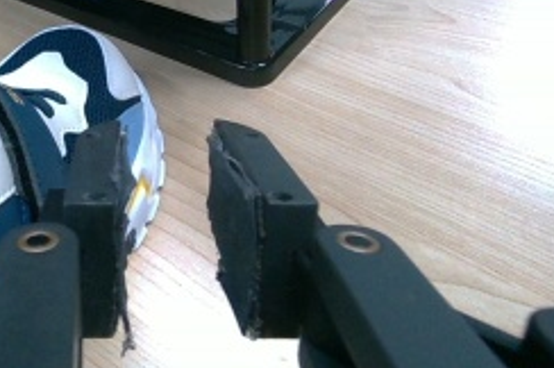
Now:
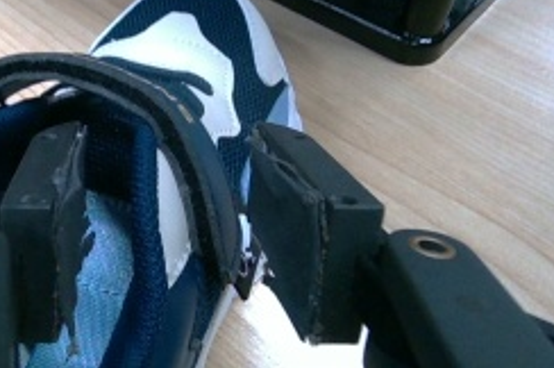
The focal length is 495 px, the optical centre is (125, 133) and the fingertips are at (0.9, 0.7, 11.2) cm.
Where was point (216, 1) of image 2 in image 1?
[80, 41]
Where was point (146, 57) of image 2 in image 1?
[17, 83]
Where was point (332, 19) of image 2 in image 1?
[191, 57]
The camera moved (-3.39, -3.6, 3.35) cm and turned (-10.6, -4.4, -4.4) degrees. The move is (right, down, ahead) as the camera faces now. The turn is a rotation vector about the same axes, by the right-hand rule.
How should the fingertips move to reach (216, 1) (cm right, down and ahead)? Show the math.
Match in image 1: (80, 41)
Lens distortion: small
Corrected for the turn = (80, 41) rotated by (10.6, 4.4, 4.4) degrees = (128, -60)
Parallax in x = 128 - 216 = -88 px
Pixels from centre = 128 - 125 = 3 px
Depth = (focal length * move right - pixels from centre * move ahead) / parallax = (495 * (-3.39) - 3 * 3.35) / (-88) = (-1678.05 - 10.05) / (-88) = -1688.1 / (-88) = 19.2 cm
Right of the camera = (x - centre x) * depth / focal length = (216 - 125) * 19.2 / 495 = 3.5 cm
Down from the camera = (y - centre y) * depth / focal length = (1 - 133) * 19.2 / 495 = -5.1 cm
Offset = (right, down, depth) - fingertips = (3.5, -5.1, 19.2) - (0.9, 0.7, 11.2) = (2.6, -5.8, 8.0) cm
Between the fingers? no
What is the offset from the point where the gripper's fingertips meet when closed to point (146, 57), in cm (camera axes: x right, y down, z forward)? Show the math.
Match in image 1: (17, 83)
Lens distortion: small
Corrected for the turn = (17, 83) rotated by (10.6, 4.4, 4.4) degrees = (61, -18)
Parallax in x = 61 - 146 = -85 px
Pixels from centre = 61 - 125 = -64 px
Depth = (focal length * move right - pixels from centre * move ahead) / parallax = (495 * (-3.39) - (-64) * 3.35) / (-85) = (-1678.05 - (-214.4)) / (-85) = -1463.65 / (-85) = 17.2 cm
Right of the camera = (x - centre x) * depth / focal length = (146 - 125) * 17.2 / 495 = 0.7 cm
Down from the camera = (y - centre y) * depth / focal length = (57 - 133) * 17.2 / 495 = -2.6 cm
Offset = (right, down, depth) - fingertips = (0.7, -2.6, 17.2) - (0.9, 0.7, 11.2) = (-0.2, -3.3, 6.0) cm
Between the fingers? no
